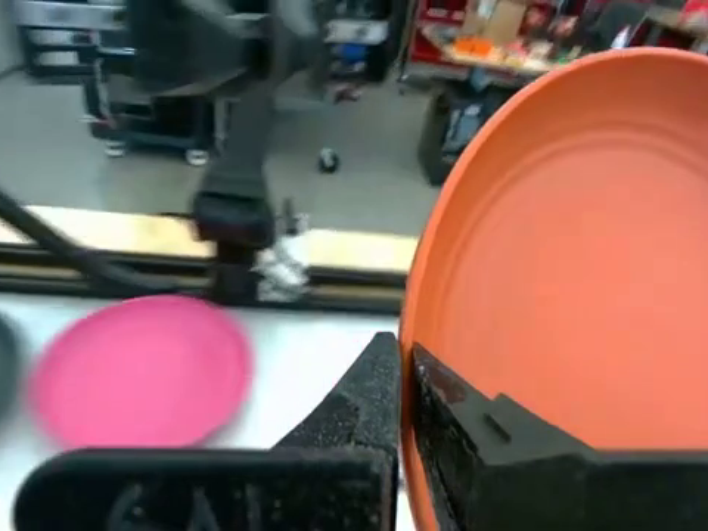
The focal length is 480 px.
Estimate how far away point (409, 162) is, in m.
2.808
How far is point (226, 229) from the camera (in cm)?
47.5
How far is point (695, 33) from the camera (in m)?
2.719
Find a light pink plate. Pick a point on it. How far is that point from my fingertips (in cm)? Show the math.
Where the fingertips would meet: at (394, 349), depth: about 10.9 cm
Light pink plate: at (142, 378), depth: about 44.6 cm
Forward = object depth - fingertip depth = 44.6 - 10.9 = 33.7 cm
Right of the fingertips: about -20.3 cm
Down from the fingertips: about 8.5 cm
Total distance = sqrt(forward^2 + right^2 + down^2) = sqrt(33.7^2 + (-20.3)^2 + 8.5^2) = 40.2 cm
